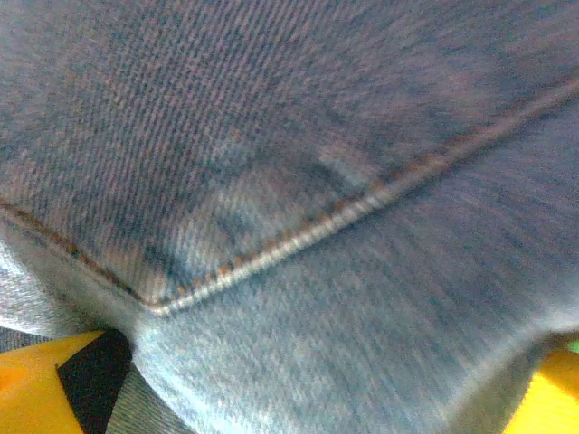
Question: what depth is point (122, 183) at
Report lengths in cm. Answer in JSON.
Answer: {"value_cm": 8.2}

Question: What distance is point (359, 164) from the camera at? Report lengths in cm. Answer in JSON.
Answer: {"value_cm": 7.7}

Question: Estimate the distance from the camera to point (232, 309). Report lengths in cm. Answer in JSON.
Answer: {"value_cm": 8.3}

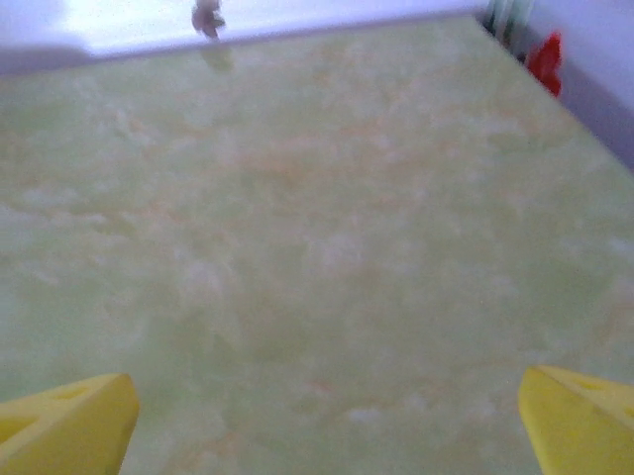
Question: what depth is point (18, 294) at
Report lengths in cm. Answer in JSON.
Answer: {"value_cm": 21.2}

Question: What distance is point (450, 110) from the camera at? Report lengths in cm. Answer in JSON.
Answer: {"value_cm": 30.2}

Question: Estimate the distance from the camera to point (269, 209). Report lengths in cm. Answer in JSON.
Answer: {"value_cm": 24.4}

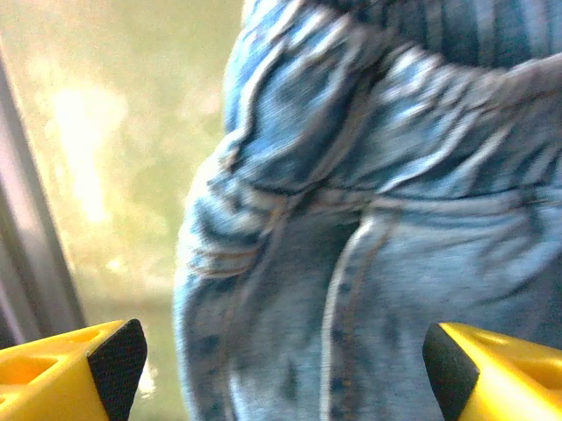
Question: what depth is point (158, 338) at
Report lengths in cm. Answer in JSON.
Answer: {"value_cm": 14.8}

Question: What distance is point (160, 277) from the camera at? Report lengths in cm. Answer in JSON.
Answer: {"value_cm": 13.9}

Question: Estimate the distance from the camera to point (291, 111). Report lengths in cm. Answer in JSON.
Answer: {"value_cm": 9.1}

